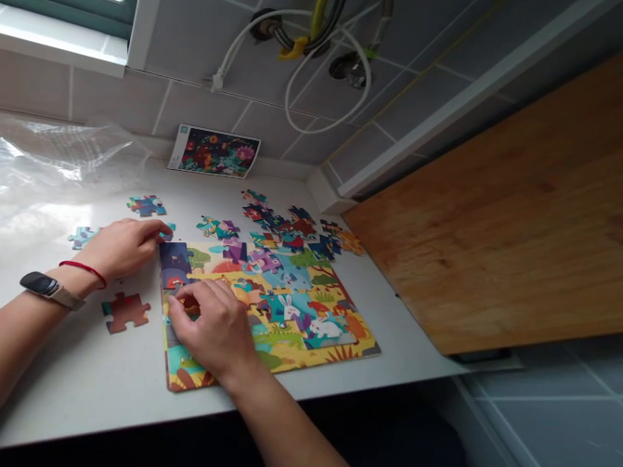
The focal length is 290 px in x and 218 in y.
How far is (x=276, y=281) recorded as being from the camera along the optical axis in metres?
0.491

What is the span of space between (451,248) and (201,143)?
19.70 inches

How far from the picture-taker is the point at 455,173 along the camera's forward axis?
0.586 meters

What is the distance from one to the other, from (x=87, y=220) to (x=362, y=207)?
56.3cm

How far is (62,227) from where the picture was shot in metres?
0.332

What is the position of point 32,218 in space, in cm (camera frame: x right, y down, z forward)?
(-39.2, -1.9, 31.8)

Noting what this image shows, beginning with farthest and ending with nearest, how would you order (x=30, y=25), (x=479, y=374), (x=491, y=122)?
1. (x=479, y=374)
2. (x=491, y=122)
3. (x=30, y=25)

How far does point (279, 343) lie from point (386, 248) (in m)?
0.340

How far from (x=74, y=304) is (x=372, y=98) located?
65.8 centimetres

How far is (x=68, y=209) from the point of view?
13.97 inches

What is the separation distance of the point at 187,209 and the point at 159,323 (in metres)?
0.245

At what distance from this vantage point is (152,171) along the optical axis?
494 mm

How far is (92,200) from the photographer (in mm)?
383

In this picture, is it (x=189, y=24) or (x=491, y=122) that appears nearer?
(x=189, y=24)

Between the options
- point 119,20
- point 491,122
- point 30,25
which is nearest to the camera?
point 30,25

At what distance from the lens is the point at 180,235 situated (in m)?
0.439

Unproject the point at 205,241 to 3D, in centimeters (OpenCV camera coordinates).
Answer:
(-17.1, 2.1, 45.9)

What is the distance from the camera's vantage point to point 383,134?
2.081 ft

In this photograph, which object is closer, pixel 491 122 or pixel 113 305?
pixel 113 305

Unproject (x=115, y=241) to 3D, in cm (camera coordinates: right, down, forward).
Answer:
(-21.9, 1.8, 28.8)

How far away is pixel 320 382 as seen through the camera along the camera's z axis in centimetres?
43.1

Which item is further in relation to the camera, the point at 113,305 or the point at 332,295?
the point at 332,295

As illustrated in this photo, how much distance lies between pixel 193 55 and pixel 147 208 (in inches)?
12.94
